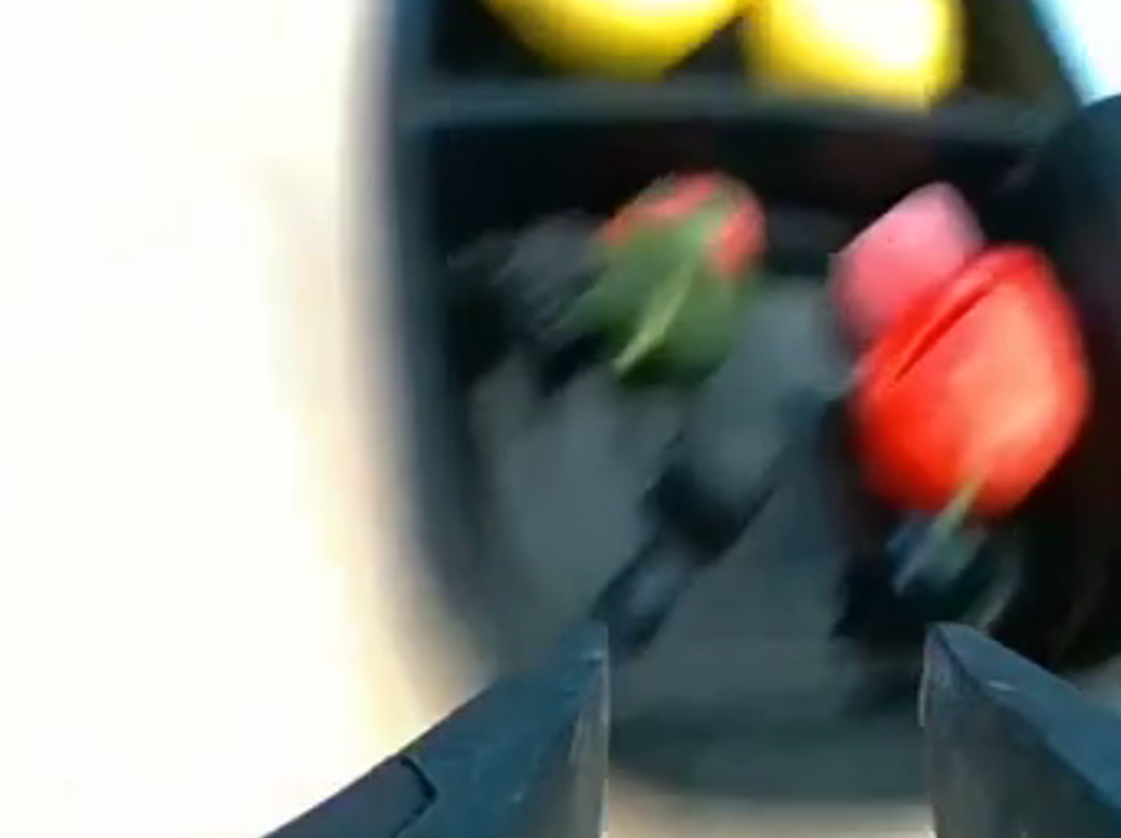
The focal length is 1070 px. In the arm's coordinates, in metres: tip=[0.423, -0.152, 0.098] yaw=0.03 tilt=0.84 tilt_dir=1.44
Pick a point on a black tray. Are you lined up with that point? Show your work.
Black tray: at (547, 514)
Spot straight below the gripper: (664, 804)
Offset right in the picture ≈ -0.020 m
Offset up in the picture ≈ 0.067 m
Picture right, in the arm's axes = (cos(yaw), sin(yaw)) = (cos(0.03), sin(0.03)) = (1.000, 0.030)
Picture up, in the arm's axes = (-sin(yaw), cos(yaw)) = (-0.030, 1.000)
Move = offset right * picture right + offset up * picture up = -0.020 * (1.000, 0.030) + 0.067 * (-0.030, 1.000) = (-0.022, 0.066) m
New position = tip + move = (0.423, -0.152) + (-0.022, 0.066) = (0.401, -0.086) m
Distance to move = sqrt((-0.022)^2 + 0.066^2) = 0.070 m
Lined up (within 0.02 m)? 0.070 >= 0.02, so no
